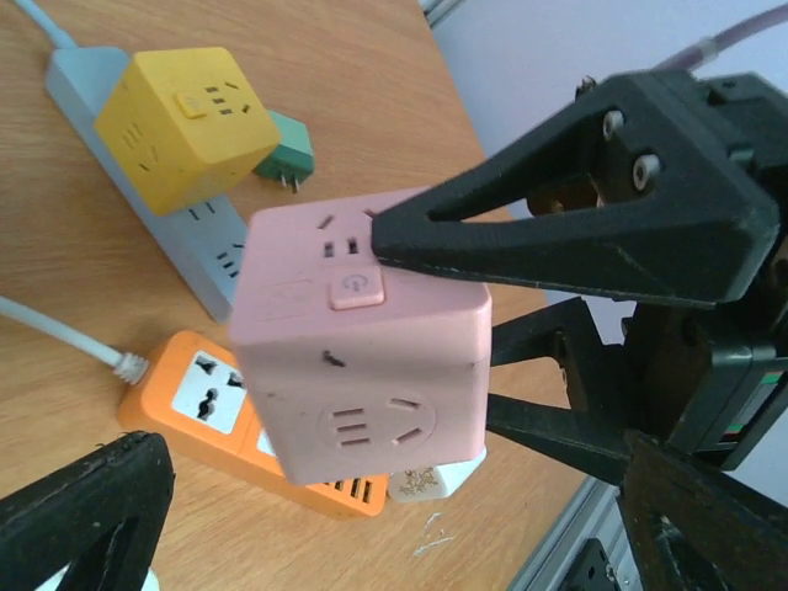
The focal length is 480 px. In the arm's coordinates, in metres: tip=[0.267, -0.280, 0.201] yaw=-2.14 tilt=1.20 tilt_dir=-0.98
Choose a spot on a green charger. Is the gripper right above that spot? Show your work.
Green charger: pixel (288, 165)
Going straight down, the gripper lands at: (81, 533)
Offset right in the image ≈ 0.050 m
Offset up in the image ≈ 0.248 m
Image right, in the arm's axes = (cos(yaw), sin(yaw)) = (cos(-2.14), sin(-2.14)) = (-0.539, -0.842)
Image up, in the arm's axes = (-sin(yaw), cos(yaw)) = (0.842, -0.539)
Move = offset right × image right + offset up × image up = 0.050 × (-0.539, -0.842) + 0.248 × (0.842, -0.539) = (0.182, -0.176) m
Target = tip + move = (0.267, -0.280) + (0.182, -0.176) = (0.449, -0.456) m
Length of the move = √(0.182² + (-0.176)²) = 0.253 m
Lined up (within 0.02 m)? 0.253 ≥ 0.02, so no
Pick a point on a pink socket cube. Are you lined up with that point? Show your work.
Pink socket cube: pixel (362, 356)
Going straight down, the gripper lands at: (81, 533)
Offset right in the image ≈ -0.006 m (measured in the arm's xy plane; from this camera angle, the point appears right of the landing spot)
Offset up in the image ≈ 0.022 m
Image right, in the arm's axes = (cos(yaw), sin(yaw)) = (cos(-2.14), sin(-2.14)) = (-0.539, -0.842)
Image up, in the arm's axes = (-sin(yaw), cos(yaw)) = (0.842, -0.539)
Move = offset right × image right + offset up × image up = -0.006 × (-0.539, -0.842) + 0.022 × (0.842, -0.539) = (0.022, -0.007) m
Target = tip + move = (0.267, -0.280) + (0.022, -0.007) = (0.289, -0.287) m
Length of the move = √(0.022² + (-0.007)²) = 0.023 m
Lined up (within 0.02 m)? 0.023 ≥ 0.02, so no
